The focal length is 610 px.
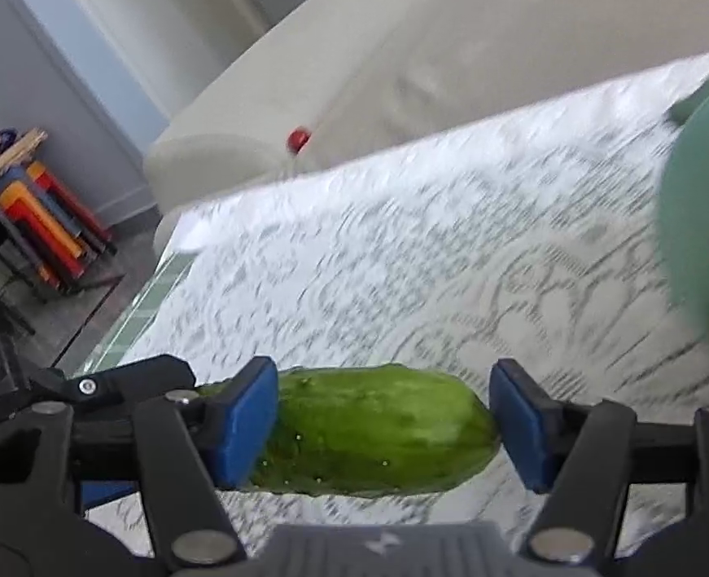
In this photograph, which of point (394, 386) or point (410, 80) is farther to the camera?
point (410, 80)

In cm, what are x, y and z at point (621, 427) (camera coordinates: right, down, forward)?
(3.9, 2.1, 8.3)

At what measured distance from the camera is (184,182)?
2.908 feet

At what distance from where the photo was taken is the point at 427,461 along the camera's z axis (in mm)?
128

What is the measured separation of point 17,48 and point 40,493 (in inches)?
104.26

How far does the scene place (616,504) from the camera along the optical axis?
0.213 feet

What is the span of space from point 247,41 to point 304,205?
2547 mm

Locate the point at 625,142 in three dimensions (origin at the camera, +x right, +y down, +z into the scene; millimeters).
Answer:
(171, -90, 350)

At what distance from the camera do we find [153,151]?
91.2 cm

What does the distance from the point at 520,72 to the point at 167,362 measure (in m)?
0.449

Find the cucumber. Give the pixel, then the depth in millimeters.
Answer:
[387, 427], 131 millimeters

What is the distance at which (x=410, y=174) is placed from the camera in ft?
1.621

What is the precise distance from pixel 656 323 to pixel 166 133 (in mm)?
845

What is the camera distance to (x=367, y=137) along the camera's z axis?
0.643 m

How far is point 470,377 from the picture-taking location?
0.963 feet

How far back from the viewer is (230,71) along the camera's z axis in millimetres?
994

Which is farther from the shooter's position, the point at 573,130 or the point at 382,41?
the point at 382,41

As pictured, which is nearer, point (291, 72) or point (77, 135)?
point (291, 72)
